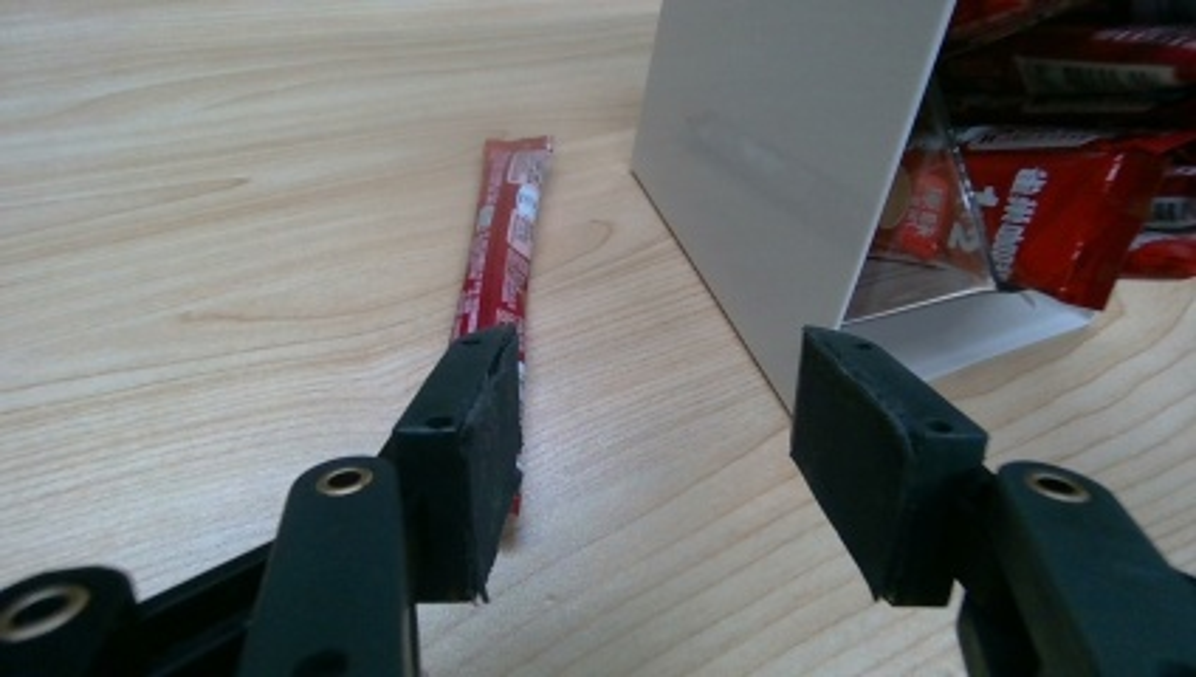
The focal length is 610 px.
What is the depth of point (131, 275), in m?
0.18
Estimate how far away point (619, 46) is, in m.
0.30
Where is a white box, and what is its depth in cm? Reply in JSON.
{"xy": [782, 156], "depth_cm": 16.1}
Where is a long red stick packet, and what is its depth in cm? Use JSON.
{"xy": [506, 232], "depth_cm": 20.8}
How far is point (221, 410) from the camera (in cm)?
16.3
